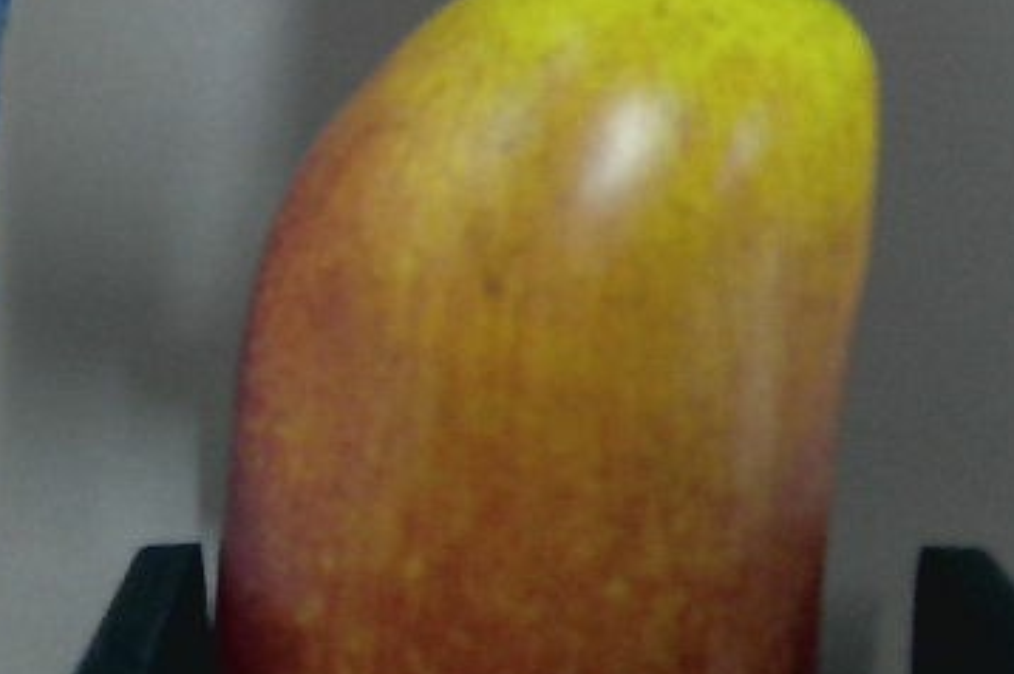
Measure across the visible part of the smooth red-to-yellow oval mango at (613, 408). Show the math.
Actual span ≈ 5.5 cm
Opposite edges: (246, 363), (833, 436)
Apparent span = √((833 - 246)² + (436 - 363)²) = 592 px
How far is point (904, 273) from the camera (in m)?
0.157
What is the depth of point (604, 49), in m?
0.114
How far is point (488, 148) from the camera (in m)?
0.113
